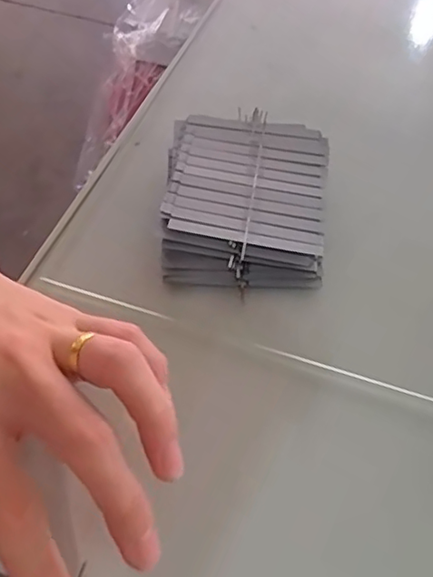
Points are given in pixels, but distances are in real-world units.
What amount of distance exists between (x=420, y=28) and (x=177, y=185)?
32.5cm

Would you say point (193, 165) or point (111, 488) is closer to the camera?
point (111, 488)

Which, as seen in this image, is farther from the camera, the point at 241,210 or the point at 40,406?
the point at 241,210

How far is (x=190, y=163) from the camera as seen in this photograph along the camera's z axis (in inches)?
12.17

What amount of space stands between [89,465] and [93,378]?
0.100ft

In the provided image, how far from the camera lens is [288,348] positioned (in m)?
0.275

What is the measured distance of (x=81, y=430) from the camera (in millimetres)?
204

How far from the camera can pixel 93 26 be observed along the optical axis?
159.9cm

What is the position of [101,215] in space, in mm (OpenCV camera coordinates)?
(-64, -43, 323)

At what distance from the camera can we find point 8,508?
0.681 ft

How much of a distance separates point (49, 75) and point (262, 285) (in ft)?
4.669

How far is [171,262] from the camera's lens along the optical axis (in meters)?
0.290

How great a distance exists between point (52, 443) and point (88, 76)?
1.441m

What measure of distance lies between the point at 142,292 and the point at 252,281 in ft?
0.180

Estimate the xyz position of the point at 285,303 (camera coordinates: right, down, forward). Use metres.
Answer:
(0.035, 0.005, 0.290)

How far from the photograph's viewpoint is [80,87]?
147.1cm

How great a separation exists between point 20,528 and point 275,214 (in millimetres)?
175

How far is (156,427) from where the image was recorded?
0.694 feet

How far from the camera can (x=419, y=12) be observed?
0.456 m

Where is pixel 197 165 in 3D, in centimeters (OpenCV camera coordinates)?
(-1.0, -6.9, 30.9)
